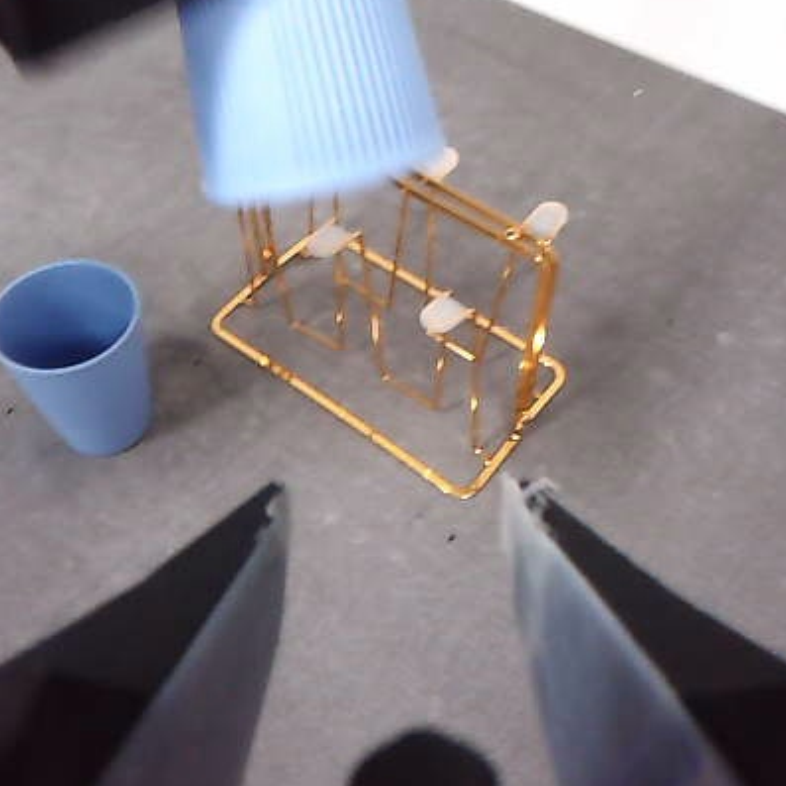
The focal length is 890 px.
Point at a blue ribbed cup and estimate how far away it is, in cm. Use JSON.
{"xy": [313, 105], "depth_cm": 25.9}
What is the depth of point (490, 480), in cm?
56.4
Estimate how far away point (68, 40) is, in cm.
24.4
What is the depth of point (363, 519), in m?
0.545
